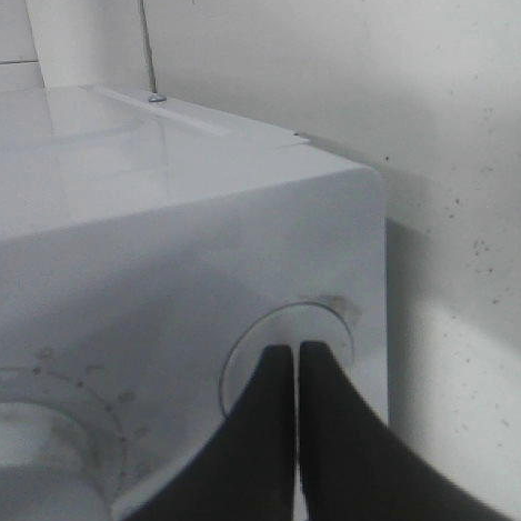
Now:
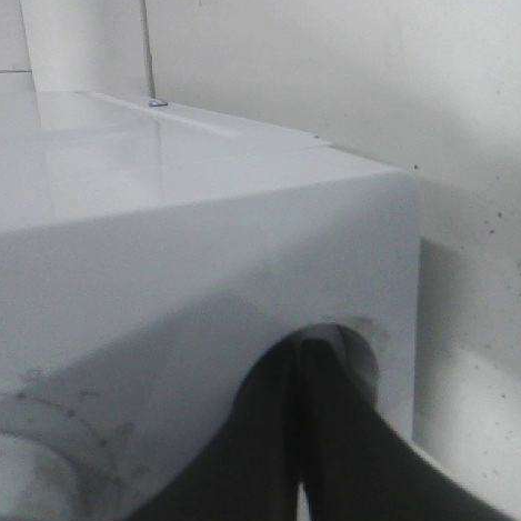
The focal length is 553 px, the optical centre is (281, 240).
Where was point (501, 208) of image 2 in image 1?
[459, 194]
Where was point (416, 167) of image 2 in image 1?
[386, 158]
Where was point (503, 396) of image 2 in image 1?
[467, 362]
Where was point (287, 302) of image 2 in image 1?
[264, 285]
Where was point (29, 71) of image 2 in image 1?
[36, 61]
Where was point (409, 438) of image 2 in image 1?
[386, 403]
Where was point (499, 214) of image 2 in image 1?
[456, 201]
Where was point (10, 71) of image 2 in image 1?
[17, 62]
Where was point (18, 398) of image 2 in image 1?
[34, 372]
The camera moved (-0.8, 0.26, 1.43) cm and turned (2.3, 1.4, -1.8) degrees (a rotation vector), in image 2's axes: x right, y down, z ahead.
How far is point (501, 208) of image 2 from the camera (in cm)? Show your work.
In image 1: (459, 194)
Lens distortion: small
Corrected for the turn = (459, 194) rotated by (-2.3, -1.4, 1.8) degrees = (445, 222)
Parallax in x = 445 − 501 = -56 px
Pixels from centre = 445 − 281 = 164 px
Depth = (focal length × move right − pixels from centre × move ahead) / parallax = (553 × (-0.8) − 164 × 1.43) / (-56) = (-442.4 − 234.52) / (-56) = -676.92 / (-56) = 12.1 cm
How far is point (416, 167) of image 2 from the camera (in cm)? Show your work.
In image 1: (386, 158)
Lens distortion: small
Corrected for the turn = (386, 158) rotated by (-2.3, -1.4, 1.8) degrees = (374, 184)
Parallax in x = 374 − 416 = -42 px
Pixels from centre = 374 − 281 = 93 px
Depth = (focal length × move right − pixels from centre × move ahead) / parallax = (553 × (-0.8) − 93 × 1.43) / (-42) = (-442.4 − 132.99) / (-42) = -575.39 / (-42) = 13.7 cm
